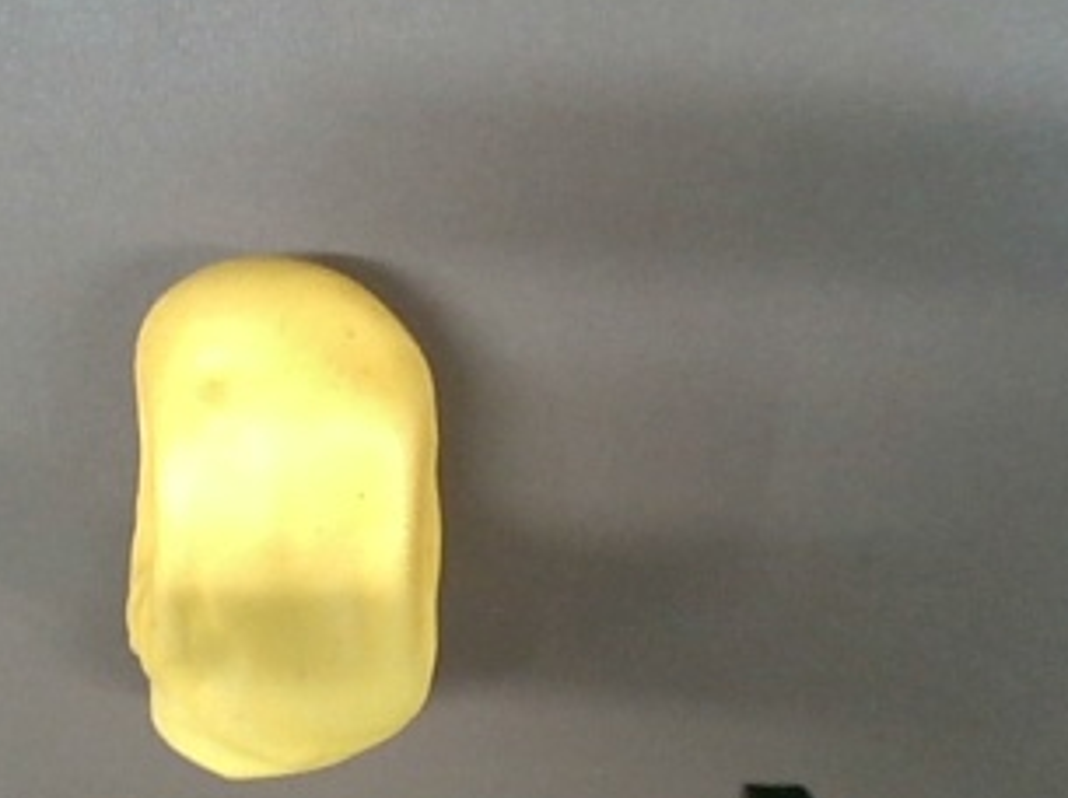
estimated depth of the potato near (x=285, y=516): 8.2 inches
the potato near (x=285, y=516) width (real): 1.9 inches
longest extent of the potato near (x=285, y=516): 3.3 inches
